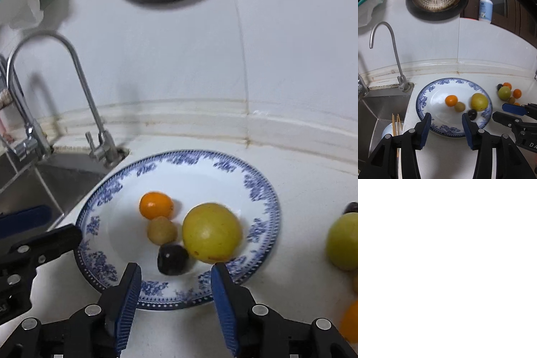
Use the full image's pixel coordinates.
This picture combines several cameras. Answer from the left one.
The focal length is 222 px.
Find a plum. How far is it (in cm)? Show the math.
Pixel: (172, 258)
Edges: (174, 243), (174, 275)
Size in the image = 275 - 243 = 32 px
Actual size: about 2.7 cm
Distance = focal length * actual size / size in the image = 222 * 2.7 / 32 = 18.7 cm
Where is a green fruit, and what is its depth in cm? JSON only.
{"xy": [350, 241], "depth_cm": 13.2}
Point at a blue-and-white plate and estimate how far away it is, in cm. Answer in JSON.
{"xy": [209, 158], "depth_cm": 28.4}
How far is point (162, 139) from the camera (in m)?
0.375
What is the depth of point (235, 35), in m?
0.221
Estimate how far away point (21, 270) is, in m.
0.092
